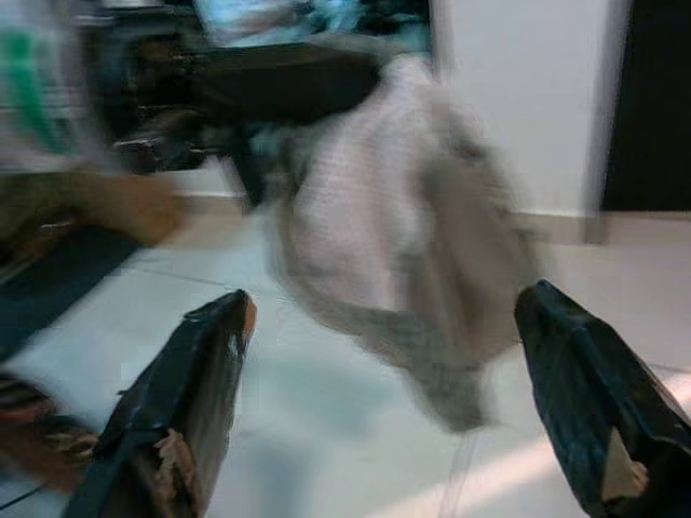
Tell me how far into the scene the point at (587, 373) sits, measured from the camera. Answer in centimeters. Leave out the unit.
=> 7.7
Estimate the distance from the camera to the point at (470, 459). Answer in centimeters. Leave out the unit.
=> 81.1
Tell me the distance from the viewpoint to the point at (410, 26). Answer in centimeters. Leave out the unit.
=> 88.4
